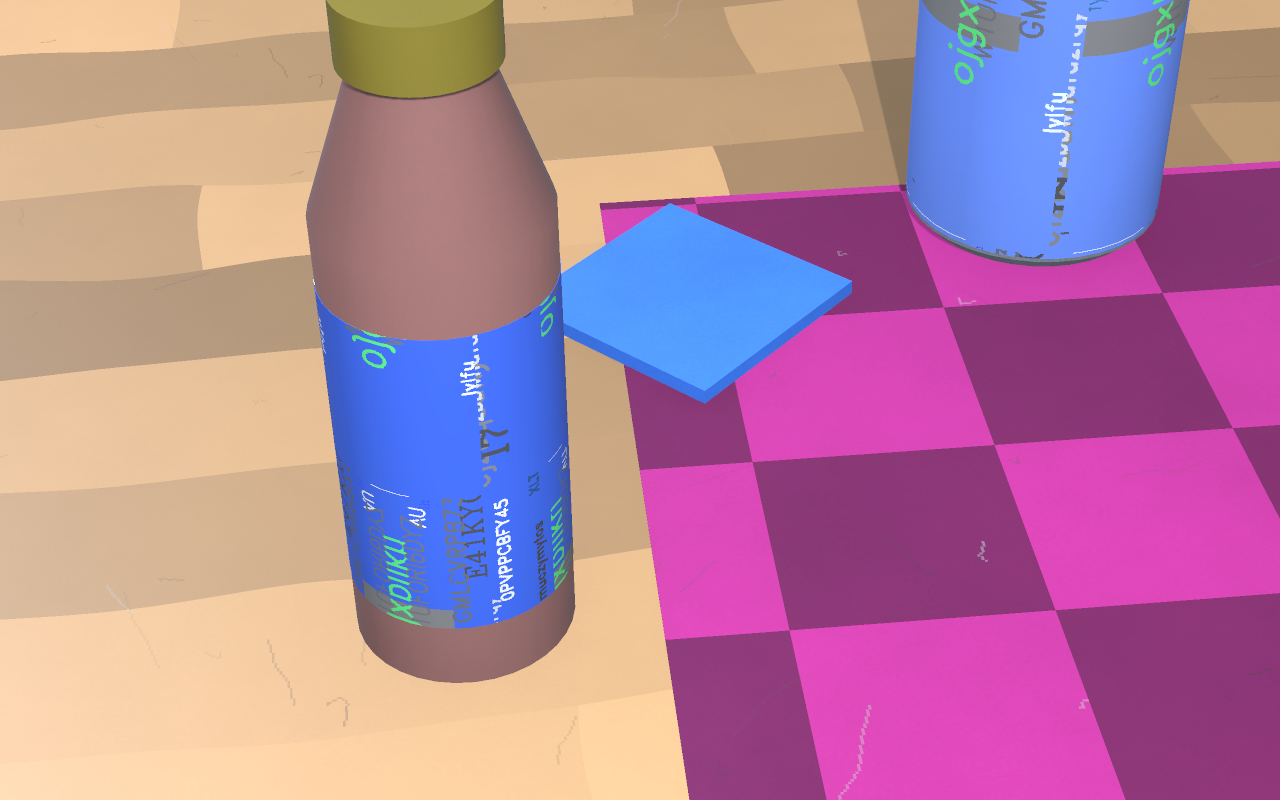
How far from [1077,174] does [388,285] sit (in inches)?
8.61

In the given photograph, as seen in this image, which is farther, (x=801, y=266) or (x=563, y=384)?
(x=801, y=266)

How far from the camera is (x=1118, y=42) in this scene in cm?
50.3

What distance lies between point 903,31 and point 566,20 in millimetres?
104

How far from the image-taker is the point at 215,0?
674 millimetres

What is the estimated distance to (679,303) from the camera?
527 mm

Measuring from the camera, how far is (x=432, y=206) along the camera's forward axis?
364mm

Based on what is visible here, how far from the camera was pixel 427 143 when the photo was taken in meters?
0.361

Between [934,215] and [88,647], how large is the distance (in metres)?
0.241

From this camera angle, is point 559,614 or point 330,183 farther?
point 559,614

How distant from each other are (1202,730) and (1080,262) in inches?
6.50

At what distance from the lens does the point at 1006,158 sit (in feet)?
1.719

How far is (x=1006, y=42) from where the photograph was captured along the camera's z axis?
1.660 ft

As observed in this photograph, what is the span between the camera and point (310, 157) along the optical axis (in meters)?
0.595

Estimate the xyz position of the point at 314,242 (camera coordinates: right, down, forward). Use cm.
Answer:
(-5.8, -2.8, 37.9)

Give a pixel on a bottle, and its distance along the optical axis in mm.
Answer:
(443, 343), 377 mm

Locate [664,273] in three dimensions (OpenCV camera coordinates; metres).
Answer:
(0.006, -0.032, 0.538)

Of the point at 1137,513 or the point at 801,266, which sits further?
the point at 801,266
